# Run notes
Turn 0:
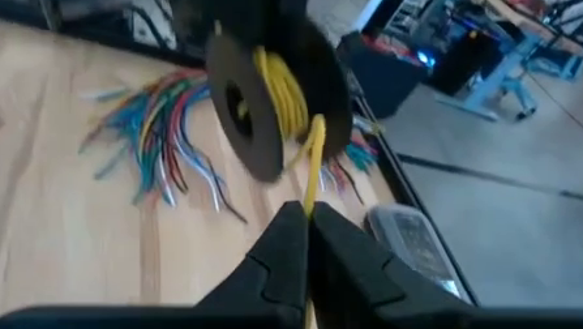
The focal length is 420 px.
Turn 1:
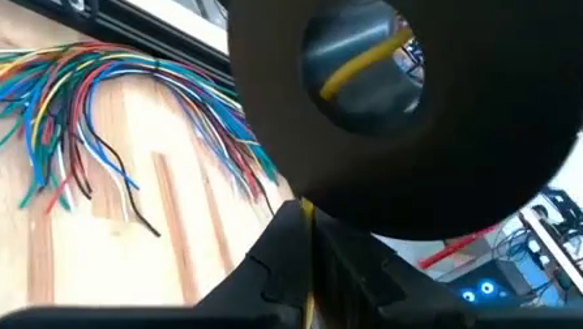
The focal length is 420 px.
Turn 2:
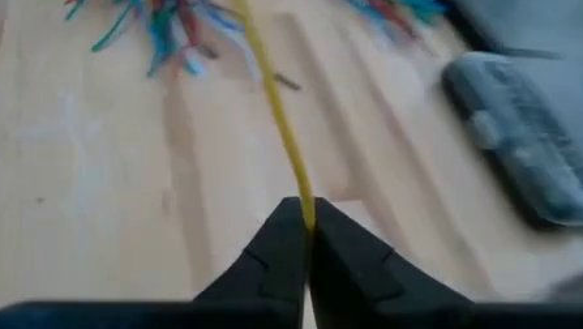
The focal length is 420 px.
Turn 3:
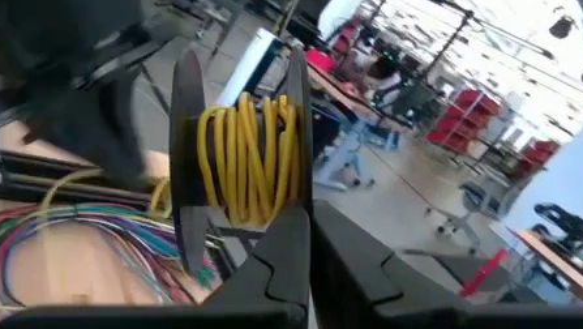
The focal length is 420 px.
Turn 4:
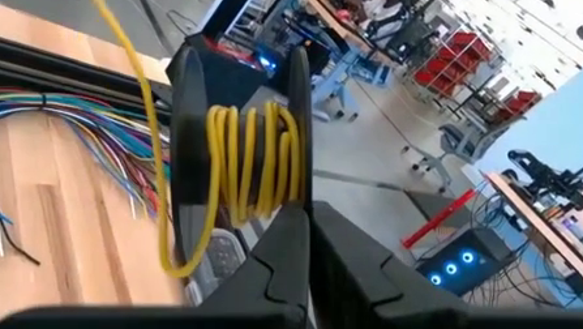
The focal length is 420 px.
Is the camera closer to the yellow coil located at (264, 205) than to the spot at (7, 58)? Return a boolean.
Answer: true
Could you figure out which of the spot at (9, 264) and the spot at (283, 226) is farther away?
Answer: the spot at (9, 264)
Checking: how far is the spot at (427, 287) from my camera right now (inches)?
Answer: approximately 2.5 inches
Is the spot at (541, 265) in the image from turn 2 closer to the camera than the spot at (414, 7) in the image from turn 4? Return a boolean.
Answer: true
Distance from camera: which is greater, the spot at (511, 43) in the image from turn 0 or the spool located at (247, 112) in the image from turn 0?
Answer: the spot at (511, 43) in the image from turn 0
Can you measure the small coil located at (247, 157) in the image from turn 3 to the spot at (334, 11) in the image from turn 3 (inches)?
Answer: approximately 160.2 inches
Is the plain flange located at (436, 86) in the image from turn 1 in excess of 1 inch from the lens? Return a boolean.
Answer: true
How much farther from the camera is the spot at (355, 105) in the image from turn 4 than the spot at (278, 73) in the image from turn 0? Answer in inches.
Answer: 175.1 inches
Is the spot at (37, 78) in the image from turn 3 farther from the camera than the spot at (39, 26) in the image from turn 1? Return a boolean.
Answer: false
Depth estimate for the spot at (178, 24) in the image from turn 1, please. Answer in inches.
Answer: approximately 21.2 inches
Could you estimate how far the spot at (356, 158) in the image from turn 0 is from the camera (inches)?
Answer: approximately 21.3 inches
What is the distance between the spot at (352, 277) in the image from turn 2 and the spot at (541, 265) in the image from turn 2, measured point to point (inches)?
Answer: approximately 10.6 inches
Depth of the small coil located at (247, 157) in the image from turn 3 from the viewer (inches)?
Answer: approximately 4.8 inches
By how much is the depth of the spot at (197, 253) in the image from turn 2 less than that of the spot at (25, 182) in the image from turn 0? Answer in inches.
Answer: 4.1 inches
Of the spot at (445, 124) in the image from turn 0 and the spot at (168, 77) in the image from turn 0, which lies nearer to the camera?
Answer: the spot at (168, 77) in the image from turn 0
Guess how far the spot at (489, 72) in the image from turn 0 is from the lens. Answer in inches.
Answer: approximately 129.9 inches
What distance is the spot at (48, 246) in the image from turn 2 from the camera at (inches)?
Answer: approximately 7.1 inches
